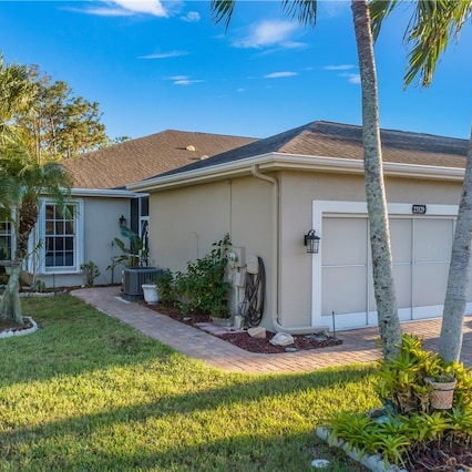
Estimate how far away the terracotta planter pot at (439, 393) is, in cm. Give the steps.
Edge pixels: (434, 378), (434, 409)
Real span ≈ 25.8 cm
Span in pixels = 409 - 378 = 31 px
Focal length ≈ 440 px
Distance from the camera = focal length × real span / span in pixels = 440 × 25.8 / 31 = 366.2 cm
